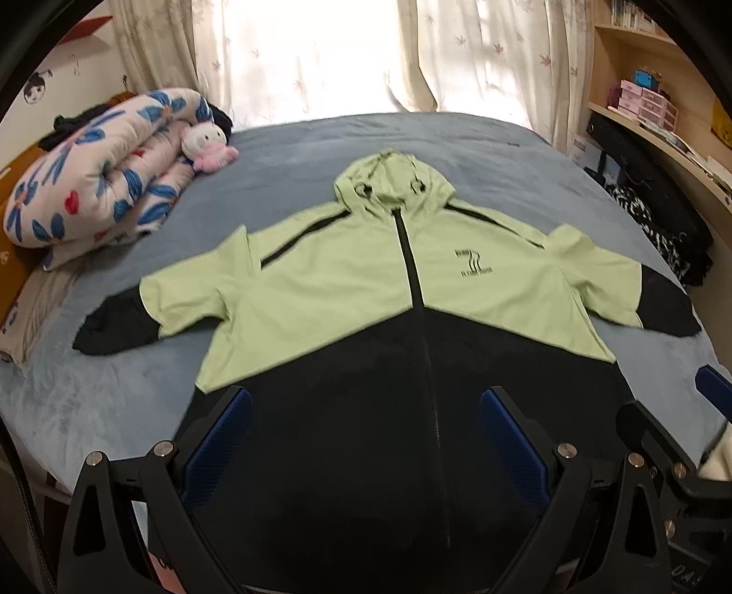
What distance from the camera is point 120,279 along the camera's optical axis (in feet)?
1.59

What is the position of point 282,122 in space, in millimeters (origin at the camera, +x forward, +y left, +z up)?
(1132, 393, 834)

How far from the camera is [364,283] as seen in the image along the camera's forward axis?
405 mm

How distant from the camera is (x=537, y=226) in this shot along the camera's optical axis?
49.5 cm

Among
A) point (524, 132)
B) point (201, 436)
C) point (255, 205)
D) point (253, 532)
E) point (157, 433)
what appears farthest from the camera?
point (524, 132)

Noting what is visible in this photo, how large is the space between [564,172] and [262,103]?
126.0 centimetres

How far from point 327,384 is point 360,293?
0.468 ft

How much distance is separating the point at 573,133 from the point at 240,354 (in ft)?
5.37

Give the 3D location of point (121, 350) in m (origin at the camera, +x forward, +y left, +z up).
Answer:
(0.340, 0.407, -0.084)

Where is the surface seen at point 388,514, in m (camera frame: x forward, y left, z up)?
(0.193, -0.020, -0.187)

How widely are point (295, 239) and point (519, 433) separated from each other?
18.53 inches

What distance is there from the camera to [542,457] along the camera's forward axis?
6.1 cm

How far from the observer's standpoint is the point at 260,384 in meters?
0.30

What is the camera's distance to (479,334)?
328 mm

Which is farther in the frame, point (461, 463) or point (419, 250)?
point (419, 250)

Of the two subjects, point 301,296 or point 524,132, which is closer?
point 301,296

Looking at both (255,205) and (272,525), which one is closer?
(272,525)

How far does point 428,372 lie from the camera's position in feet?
0.97

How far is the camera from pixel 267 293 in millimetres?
392

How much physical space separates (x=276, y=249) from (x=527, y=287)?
16.19 inches

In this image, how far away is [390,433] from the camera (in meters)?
0.25

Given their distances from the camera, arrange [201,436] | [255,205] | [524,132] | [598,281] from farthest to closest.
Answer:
[524,132]
[255,205]
[598,281]
[201,436]

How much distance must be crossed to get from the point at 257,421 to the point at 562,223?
2.179 ft
